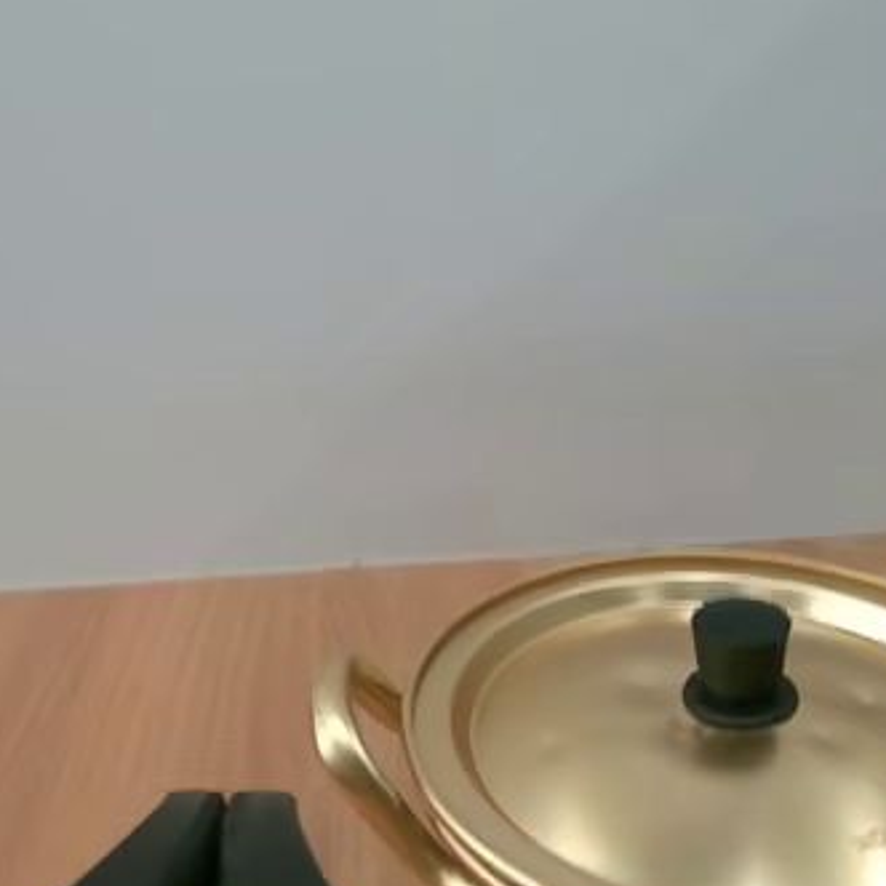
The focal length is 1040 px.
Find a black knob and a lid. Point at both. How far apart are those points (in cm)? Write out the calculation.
Black knob: at (740, 687), depth ≈ 25.1 cm
Lid: at (777, 767), depth ≈ 24.1 cm
Gap in the image plane ≈ 1.8 cm
Depth gap = 25.1 − 24.1 = 1.0 cm
Straight-line distance = √(gap in the image plane² + depth gap²) = √(1.8² + 1.0²) = 2.1 cm
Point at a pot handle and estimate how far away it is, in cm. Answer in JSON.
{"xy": [350, 684], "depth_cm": 27.6}
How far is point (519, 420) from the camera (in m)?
0.473
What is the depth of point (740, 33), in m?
0.393
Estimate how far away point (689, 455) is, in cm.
47.9
